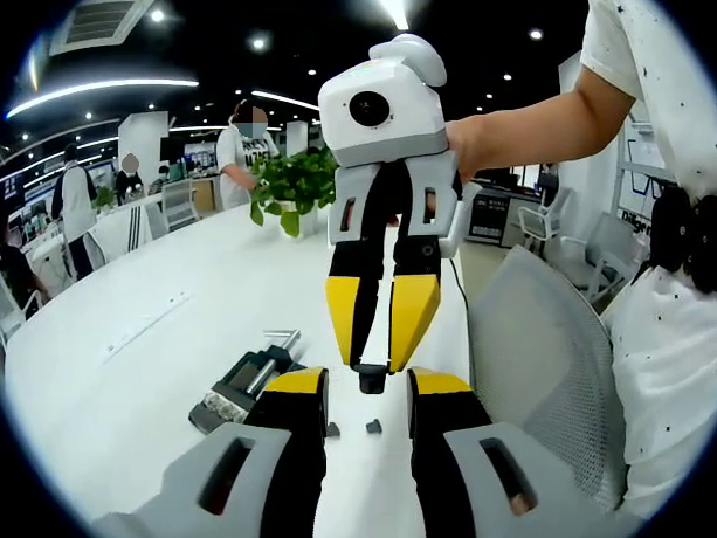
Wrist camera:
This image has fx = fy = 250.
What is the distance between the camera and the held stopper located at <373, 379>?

The depth is 11.3 cm.

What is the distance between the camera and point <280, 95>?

The depth is 453.6 cm.

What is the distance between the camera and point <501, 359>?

The depth is 29.1 cm.

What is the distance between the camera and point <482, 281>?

The depth is 198.8 cm.

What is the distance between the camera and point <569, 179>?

The depth is 168.0 cm.

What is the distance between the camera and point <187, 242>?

The depth is 79.7 cm.

